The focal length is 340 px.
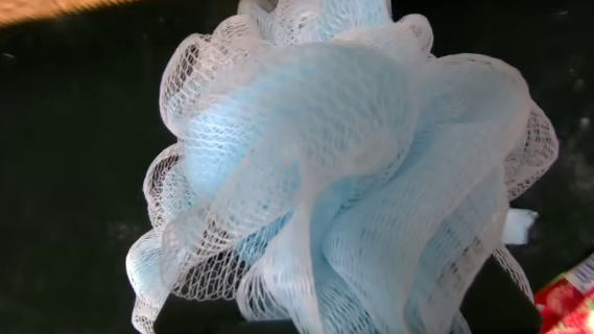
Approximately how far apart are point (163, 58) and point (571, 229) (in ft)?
0.719

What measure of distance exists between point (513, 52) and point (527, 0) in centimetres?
2.0

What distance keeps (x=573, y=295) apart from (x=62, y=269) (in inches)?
10.59

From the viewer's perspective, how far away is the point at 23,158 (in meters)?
0.153

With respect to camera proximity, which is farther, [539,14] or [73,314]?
[73,314]

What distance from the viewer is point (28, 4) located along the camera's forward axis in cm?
12.5

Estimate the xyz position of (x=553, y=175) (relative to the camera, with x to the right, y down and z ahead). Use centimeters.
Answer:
(12.7, 0.4, 16.6)

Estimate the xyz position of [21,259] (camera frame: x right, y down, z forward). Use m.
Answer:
(-0.142, 0.048, 0.171)

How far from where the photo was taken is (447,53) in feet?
0.475

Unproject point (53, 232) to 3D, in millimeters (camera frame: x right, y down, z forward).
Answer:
(-122, 33, 166)

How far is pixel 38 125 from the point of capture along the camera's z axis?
149 mm

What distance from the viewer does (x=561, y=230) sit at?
0.583 ft

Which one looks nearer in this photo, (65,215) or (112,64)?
(112,64)

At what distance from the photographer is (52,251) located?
0.170m

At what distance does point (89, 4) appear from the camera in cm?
13.1

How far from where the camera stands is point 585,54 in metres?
0.147

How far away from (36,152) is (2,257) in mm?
64

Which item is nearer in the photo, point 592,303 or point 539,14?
point 539,14

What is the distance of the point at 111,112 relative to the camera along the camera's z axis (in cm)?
14.8

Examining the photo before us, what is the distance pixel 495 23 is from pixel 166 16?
13.6 centimetres

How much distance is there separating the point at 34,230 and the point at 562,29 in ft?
0.855
